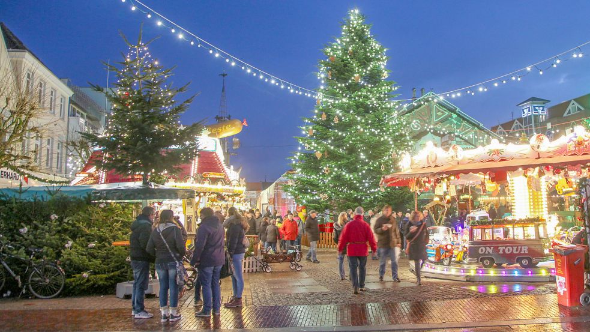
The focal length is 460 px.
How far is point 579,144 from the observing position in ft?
36.3

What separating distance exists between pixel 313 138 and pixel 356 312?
51.9 ft

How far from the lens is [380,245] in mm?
11266

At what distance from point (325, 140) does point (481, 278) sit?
1327 cm

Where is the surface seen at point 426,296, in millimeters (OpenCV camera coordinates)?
(2570, 2547, 8992)

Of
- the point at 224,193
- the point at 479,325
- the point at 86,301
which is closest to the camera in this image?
the point at 479,325

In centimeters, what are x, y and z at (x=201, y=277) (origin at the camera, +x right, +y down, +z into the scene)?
(-154, 182, 754)

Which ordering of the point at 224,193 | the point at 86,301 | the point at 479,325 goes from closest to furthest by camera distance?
the point at 479,325 < the point at 86,301 < the point at 224,193

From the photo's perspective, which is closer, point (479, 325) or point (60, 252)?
point (479, 325)

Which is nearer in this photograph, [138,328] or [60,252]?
[138,328]

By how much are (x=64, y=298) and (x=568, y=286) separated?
31.9 feet

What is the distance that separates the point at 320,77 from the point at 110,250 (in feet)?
51.7

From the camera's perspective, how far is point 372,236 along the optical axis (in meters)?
9.52

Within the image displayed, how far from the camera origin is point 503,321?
22.6 ft

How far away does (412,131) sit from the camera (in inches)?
1245

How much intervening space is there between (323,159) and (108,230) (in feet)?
43.5

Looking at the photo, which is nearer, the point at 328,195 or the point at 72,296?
the point at 72,296

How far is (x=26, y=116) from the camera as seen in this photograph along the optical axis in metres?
14.4

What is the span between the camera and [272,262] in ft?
45.2

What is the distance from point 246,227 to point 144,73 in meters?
5.20

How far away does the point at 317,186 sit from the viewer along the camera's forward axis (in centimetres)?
2247

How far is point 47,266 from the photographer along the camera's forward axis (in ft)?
31.7

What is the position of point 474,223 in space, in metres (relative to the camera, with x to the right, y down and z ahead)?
(4.88, 1.55, 12.52)
